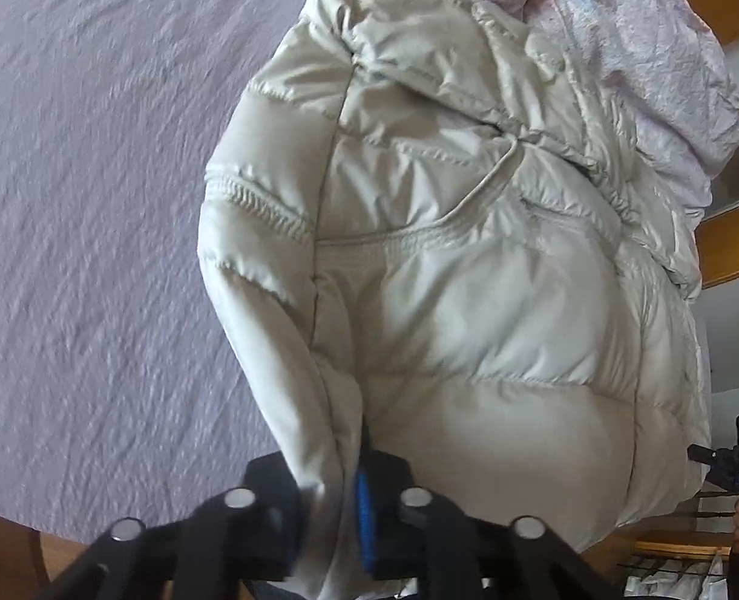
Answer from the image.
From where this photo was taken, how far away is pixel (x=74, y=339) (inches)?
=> about 4.7 inches
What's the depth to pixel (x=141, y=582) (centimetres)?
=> about 4.6 centimetres
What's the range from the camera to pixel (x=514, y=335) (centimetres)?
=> about 15.7 centimetres
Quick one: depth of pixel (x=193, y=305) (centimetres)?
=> about 14.3 centimetres
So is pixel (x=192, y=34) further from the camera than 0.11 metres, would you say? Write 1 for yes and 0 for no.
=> 1
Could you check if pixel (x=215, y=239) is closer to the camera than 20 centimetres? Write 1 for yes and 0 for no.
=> 1
